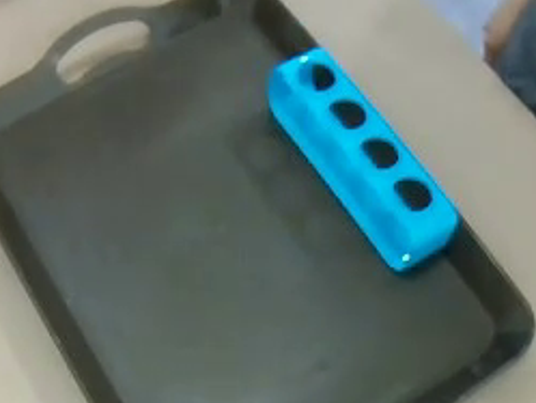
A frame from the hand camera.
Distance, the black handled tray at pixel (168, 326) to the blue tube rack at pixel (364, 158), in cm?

18.0

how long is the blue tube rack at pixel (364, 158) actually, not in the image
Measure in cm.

17.7

